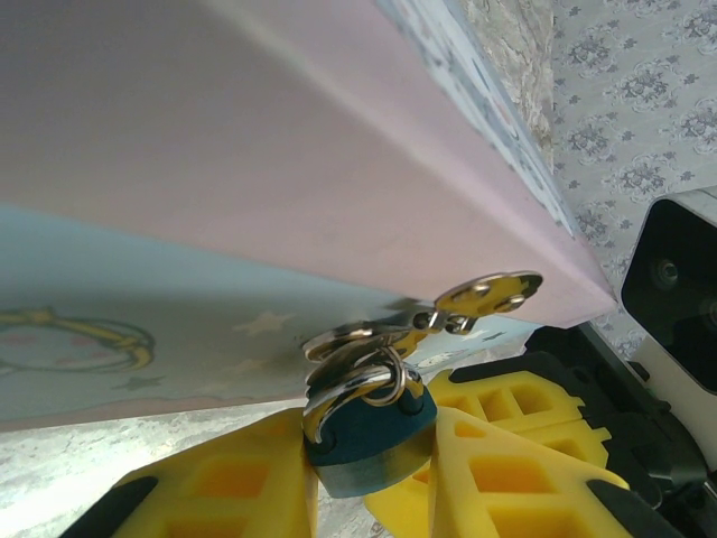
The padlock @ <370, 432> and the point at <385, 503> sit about 2.1 inches from each other.
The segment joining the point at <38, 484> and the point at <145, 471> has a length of 3.1 inches.
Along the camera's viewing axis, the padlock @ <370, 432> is 3.0 inches out.
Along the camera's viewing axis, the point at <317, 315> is 2.6 inches out.
